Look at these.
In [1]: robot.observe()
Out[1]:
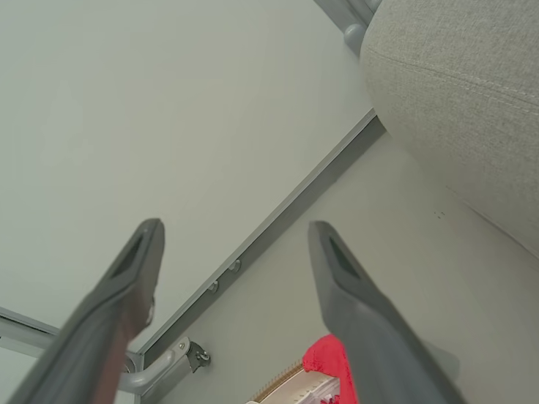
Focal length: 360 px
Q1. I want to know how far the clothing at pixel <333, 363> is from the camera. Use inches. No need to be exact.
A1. Approx. 18 inches

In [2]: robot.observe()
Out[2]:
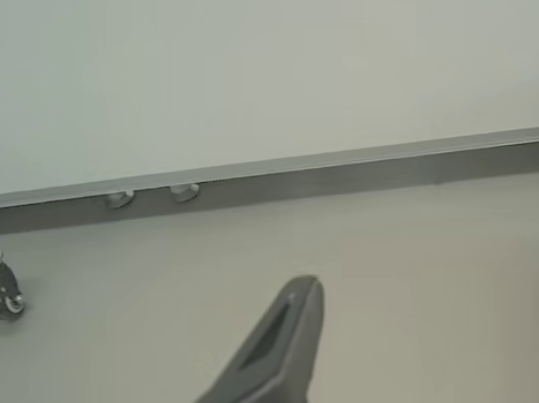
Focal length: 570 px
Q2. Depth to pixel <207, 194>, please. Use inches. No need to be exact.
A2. Approx. 34 inches

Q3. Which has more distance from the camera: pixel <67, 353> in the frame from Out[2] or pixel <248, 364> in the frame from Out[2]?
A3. Pixel <67, 353> in the frame from Out[2]

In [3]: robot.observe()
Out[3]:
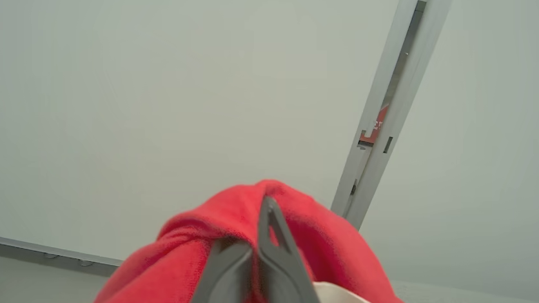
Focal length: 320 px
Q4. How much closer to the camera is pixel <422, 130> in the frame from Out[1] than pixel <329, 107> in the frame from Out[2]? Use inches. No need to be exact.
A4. 12 inches

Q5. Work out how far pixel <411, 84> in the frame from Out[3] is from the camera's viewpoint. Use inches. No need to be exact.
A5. Approx. 25 inches

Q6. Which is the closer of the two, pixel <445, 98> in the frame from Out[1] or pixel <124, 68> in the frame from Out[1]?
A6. Pixel <445, 98> in the frame from Out[1]

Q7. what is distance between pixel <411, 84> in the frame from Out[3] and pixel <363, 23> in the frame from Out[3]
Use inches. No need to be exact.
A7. Approx. 6 inches

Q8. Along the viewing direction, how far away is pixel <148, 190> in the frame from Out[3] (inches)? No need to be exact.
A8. Approx. 26 inches

